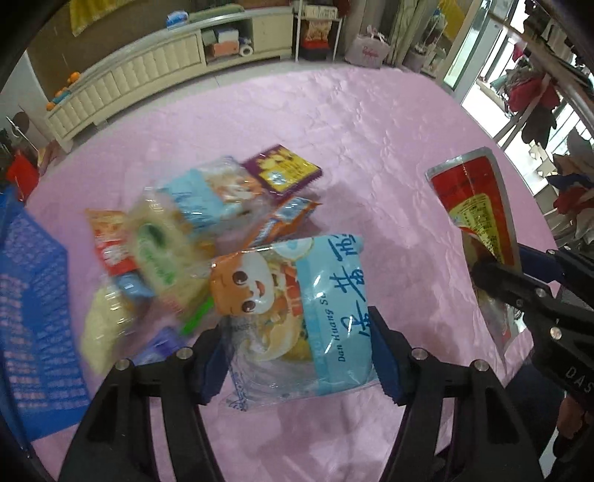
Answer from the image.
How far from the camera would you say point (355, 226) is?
201 millimetres.

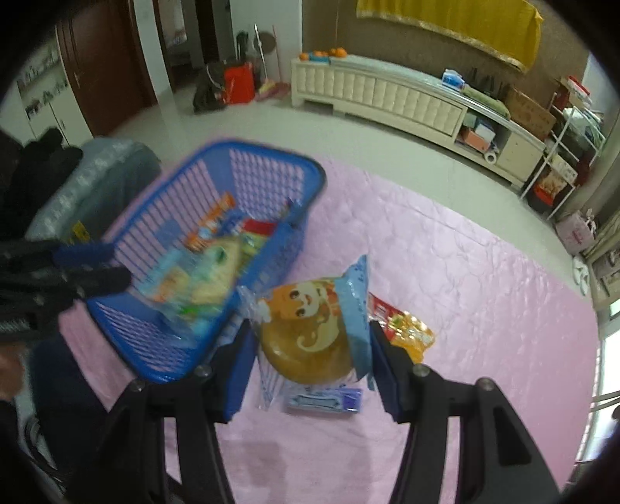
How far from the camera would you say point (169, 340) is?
243 millimetres.

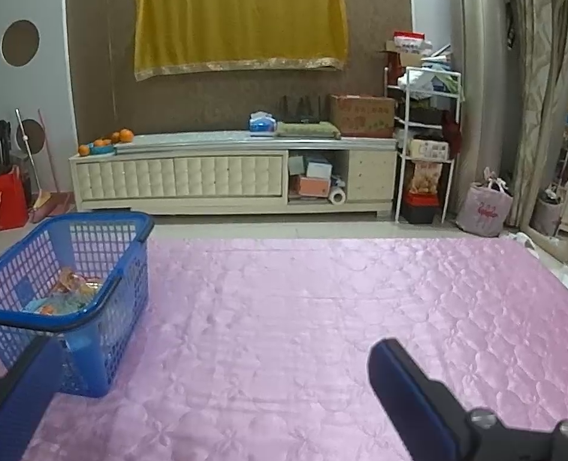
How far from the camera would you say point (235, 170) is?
1753 millimetres.

